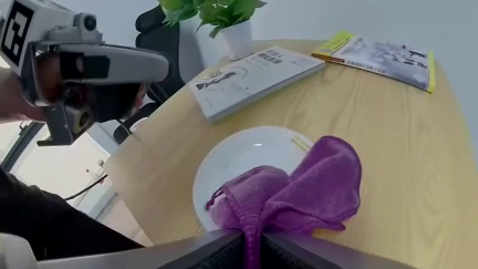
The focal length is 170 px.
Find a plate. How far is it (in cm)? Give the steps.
Location: (237, 158)
Endpoints: (192, 203), (291, 130)
Apparent size = √((291 − 192)² + (203 − 130)²) = 123 px
Physical size ≈ 15.7 cm
Depth = focal length × physical size ÷ apparent size = 170 × 15.7 ÷ 123 = 21.7 cm
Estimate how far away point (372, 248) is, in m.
0.120
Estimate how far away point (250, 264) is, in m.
0.095
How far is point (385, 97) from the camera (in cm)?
22.7
